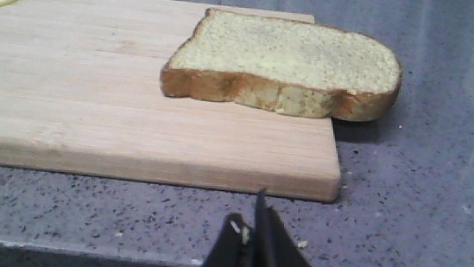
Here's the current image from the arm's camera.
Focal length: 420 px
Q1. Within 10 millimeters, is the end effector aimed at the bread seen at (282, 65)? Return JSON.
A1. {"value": false}

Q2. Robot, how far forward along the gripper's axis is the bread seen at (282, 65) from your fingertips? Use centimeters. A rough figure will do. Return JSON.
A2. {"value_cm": 16}

